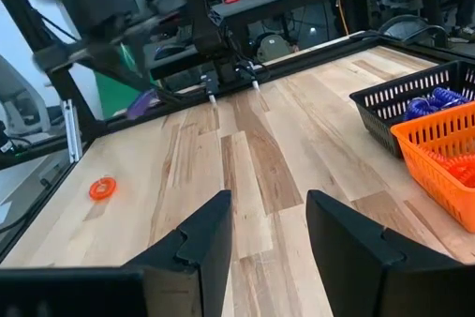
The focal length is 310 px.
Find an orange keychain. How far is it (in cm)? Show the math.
Position in the image: (103, 187)
Endpoints: (90, 194), (115, 182)
Size in pixels = sqrt((115 - 90)^2 + (194 - 182)^2) = 28 px
True size: about 4.4 cm
Depth = focal length * true size / size in pixels = 310 * 4.4 / 28 = 48.7 cm
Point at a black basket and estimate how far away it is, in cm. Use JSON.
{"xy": [469, 79], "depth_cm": 38.2}
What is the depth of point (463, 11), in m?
2.788
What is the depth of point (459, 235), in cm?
24.3
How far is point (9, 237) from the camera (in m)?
0.446
